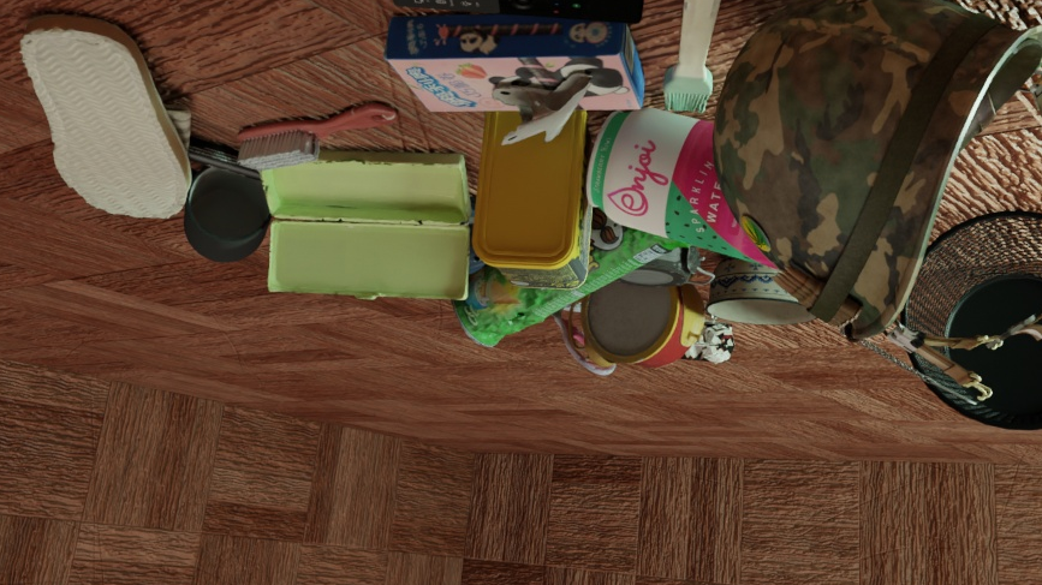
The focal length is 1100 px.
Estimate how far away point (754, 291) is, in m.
1.11
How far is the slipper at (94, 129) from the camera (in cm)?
86.2
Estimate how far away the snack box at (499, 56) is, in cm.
71.9
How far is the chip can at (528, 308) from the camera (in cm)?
95.7
